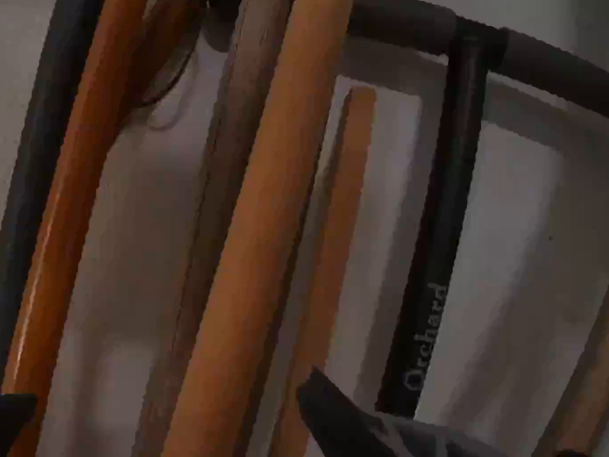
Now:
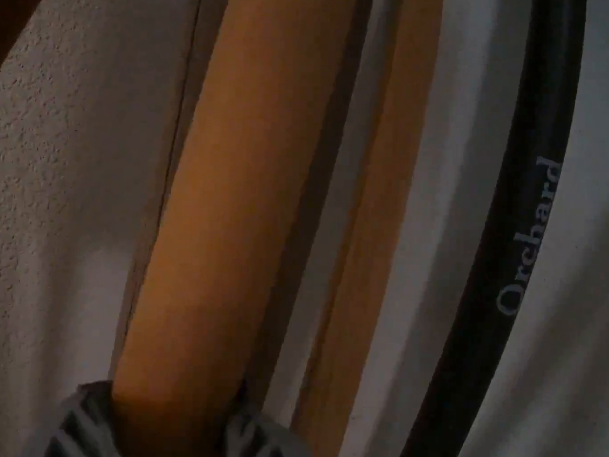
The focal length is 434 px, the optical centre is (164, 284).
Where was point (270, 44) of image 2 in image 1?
[248, 265]
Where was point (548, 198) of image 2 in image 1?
[437, 311]
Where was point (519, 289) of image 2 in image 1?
[420, 373]
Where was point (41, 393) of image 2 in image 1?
[70, 455]
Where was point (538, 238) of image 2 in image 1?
[432, 337]
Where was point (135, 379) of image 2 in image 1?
[180, 434]
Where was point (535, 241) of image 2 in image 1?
[430, 340]
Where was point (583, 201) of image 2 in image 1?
[480, 302]
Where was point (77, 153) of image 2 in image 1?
[109, 275]
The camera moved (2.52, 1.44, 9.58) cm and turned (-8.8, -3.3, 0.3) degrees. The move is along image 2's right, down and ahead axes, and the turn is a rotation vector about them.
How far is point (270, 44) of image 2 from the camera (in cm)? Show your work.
Same point in image 1: (248, 265)
Lens distortion: too large to triangulate
Estimated depth ≈ 9.1 cm
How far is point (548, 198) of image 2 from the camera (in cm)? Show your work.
Same point in image 1: (437, 311)
Lens distortion: too large to triangulate
Estimated depth ≈ 17.5 cm
